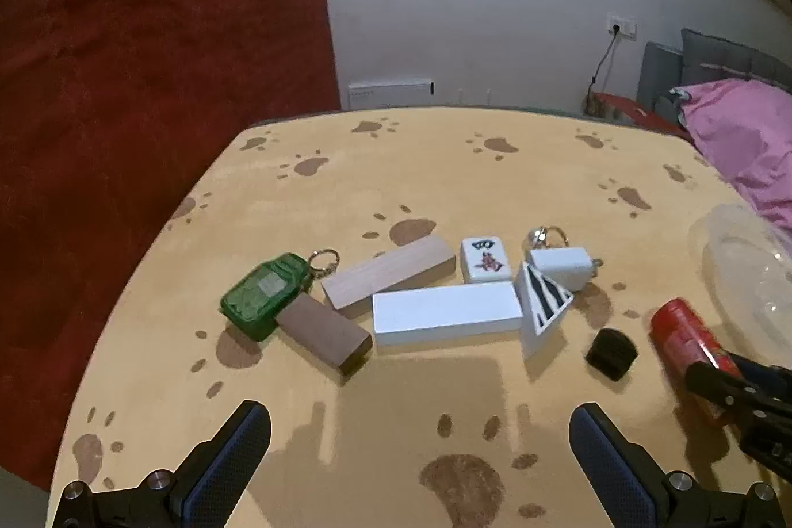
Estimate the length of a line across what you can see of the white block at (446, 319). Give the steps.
True size ≈ 3.3 cm
Opposite edges: (443, 286), (449, 339)
Size in pixels = sqrt((449 - 443)^2 + (339 - 286)^2) = 53 px
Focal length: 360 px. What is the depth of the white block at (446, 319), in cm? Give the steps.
Distance = focal length * true size / size in pixels = 360 * 3.3 / 53 = 22.4 cm
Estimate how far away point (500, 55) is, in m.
1.322
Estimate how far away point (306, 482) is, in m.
0.160
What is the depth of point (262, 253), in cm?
27.3
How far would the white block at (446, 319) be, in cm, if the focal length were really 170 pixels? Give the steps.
Distance = focal length * true size / size in pixels = 170 * 3.3 / 53 = 10.6 cm
